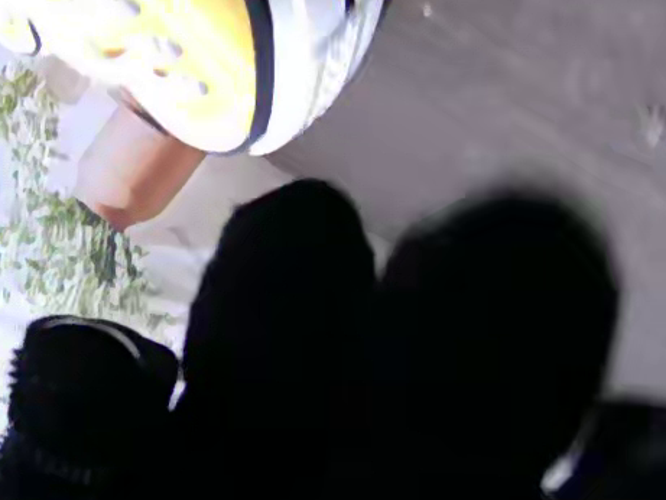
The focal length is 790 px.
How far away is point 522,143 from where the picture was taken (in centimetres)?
20.9

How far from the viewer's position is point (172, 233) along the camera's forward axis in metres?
0.548

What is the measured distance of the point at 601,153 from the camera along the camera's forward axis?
18.4 centimetres

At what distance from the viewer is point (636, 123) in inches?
6.40

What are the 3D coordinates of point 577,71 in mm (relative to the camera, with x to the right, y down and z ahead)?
(43, -33, 158)

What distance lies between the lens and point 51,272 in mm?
554

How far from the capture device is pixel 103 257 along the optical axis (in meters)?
0.550

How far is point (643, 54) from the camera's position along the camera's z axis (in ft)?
0.455

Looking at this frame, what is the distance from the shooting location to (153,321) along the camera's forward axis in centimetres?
53.5

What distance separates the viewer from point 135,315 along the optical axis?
0.538m
